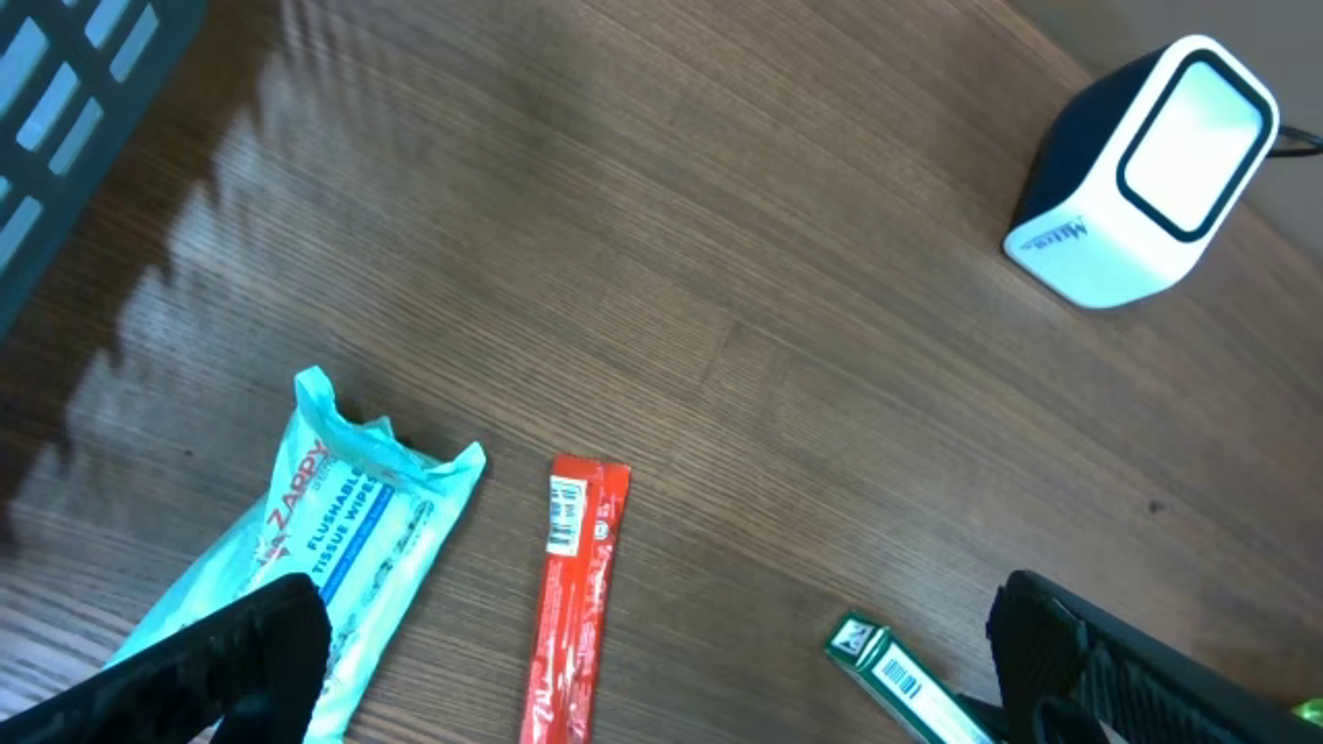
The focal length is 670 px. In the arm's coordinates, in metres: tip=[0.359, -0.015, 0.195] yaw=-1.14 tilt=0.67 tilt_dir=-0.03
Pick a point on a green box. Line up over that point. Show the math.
Green box: at (865, 649)
Going straight down, the gripper lands at: (500, 510)
Error right in the picture: about 0.173 m
Error up in the picture: about -0.067 m
Picture right, in the arm's axes = (cos(yaw), sin(yaw)) = (cos(-1.14), sin(-1.14)) = (0.418, -0.909)
Picture up, in the arm's axes = (-sin(yaw), cos(yaw)) = (0.909, 0.418)
Move = error right * picture right + error up * picture up = 0.173 * (0.418, -0.909) + (-0.067) * (0.909, 0.418) = (0.011, -0.185) m
Target = tip + move = (0.359, -0.015) + (0.011, -0.185) = (0.370, -0.200) m
Distance to move = sqrt(0.011^2 + (-0.185)^2) = 0.185 m
Already lined up (within 0.02 m)? 0.185 >= 0.02, so no
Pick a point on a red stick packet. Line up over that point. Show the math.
Red stick packet: at (590, 484)
Going straight down, the gripper lands at: (500, 510)
Error right in the picture: about 0.037 m
Error up in the picture: about 0.012 m
Picture right, in the arm's axes = (cos(yaw), sin(yaw)) = (cos(-1.14), sin(-1.14)) = (0.418, -0.909)
Picture up, in the arm's axes = (-sin(yaw), cos(yaw)) = (0.909, 0.418)
Move = error right * picture right + error up * picture up = 0.037 * (0.418, -0.909) + 0.012 * (0.909, 0.418) = (0.026, -0.029) m
Target = tip + move = (0.359, -0.015) + (0.026, -0.029) = (0.385, -0.044) m
Distance to move = sqrt(0.026^2 + (-0.029)^2) = 0.039 m
Already lined up (within 0.02 m)? 0.039 >= 0.02, so no
